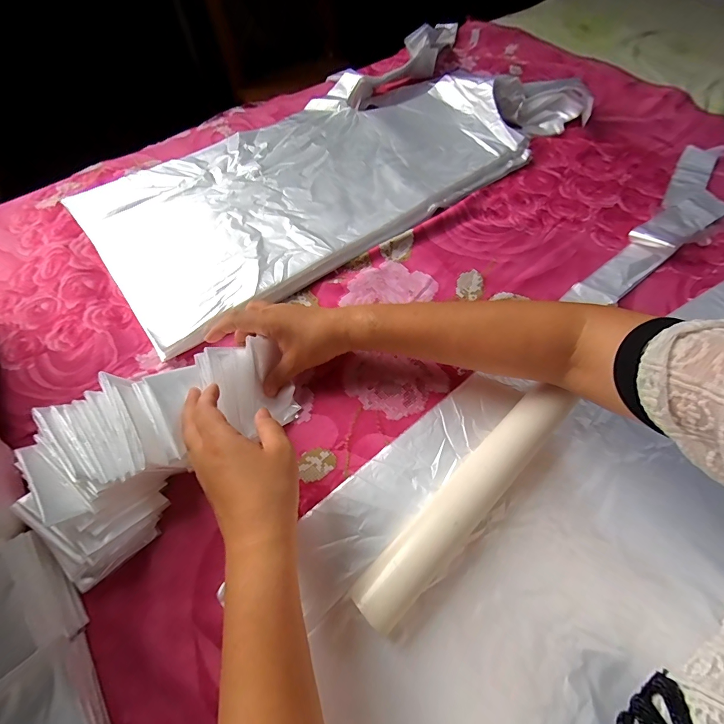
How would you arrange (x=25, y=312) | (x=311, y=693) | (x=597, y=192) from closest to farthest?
(x=311, y=693) < (x=25, y=312) < (x=597, y=192)

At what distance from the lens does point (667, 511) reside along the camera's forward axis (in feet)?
1.04

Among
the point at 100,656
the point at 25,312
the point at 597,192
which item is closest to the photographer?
the point at 100,656

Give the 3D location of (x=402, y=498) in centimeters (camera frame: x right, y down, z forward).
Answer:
(3.7, 12.4, 31.7)

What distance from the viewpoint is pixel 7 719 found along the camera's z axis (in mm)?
230

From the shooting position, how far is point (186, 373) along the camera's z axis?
1.095 feet

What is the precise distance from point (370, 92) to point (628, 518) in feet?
2.33

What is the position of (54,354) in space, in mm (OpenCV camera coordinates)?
(-339, -9, 386)

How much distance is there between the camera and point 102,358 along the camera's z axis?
0.38 meters

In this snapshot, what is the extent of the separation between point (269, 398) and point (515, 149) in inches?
20.10

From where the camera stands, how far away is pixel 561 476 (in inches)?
12.83

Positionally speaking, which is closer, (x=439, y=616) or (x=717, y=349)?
(x=717, y=349)

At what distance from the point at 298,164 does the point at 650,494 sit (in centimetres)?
58.6

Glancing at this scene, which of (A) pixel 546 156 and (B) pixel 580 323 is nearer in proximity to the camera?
(B) pixel 580 323

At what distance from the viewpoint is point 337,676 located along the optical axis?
0.26 meters

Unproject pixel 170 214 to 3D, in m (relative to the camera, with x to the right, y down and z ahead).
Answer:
(-0.259, -0.199, 0.474)

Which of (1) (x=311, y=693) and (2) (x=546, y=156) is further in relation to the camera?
(2) (x=546, y=156)

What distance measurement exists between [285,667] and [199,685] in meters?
0.12

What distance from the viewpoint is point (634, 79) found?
24.18 inches

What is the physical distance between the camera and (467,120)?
1.846 feet

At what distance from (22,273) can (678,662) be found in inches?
29.70

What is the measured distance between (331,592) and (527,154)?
2.025 ft

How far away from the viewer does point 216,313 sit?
393mm
